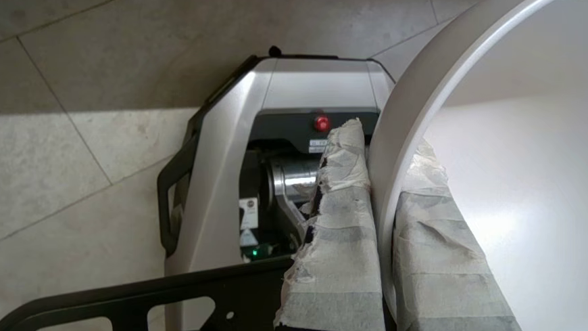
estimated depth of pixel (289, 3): 101.7 centimetres.
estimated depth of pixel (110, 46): 92.4 centimetres.
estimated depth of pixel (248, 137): 80.0 centimetres.
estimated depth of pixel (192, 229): 81.2 centimetres.
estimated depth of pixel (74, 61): 91.0 centimetres.
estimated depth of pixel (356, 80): 85.1 centimetres.
